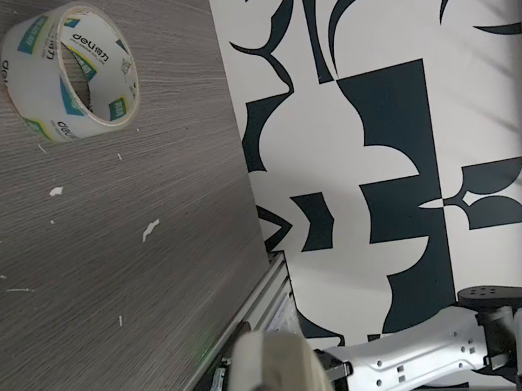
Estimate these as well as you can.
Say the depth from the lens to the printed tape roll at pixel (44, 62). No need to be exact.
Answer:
The printed tape roll at pixel (44, 62) lies at roughly 275 mm from the camera.
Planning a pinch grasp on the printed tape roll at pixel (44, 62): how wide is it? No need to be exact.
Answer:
To grasp the printed tape roll at pixel (44, 62), the gripper must open about 96 mm.
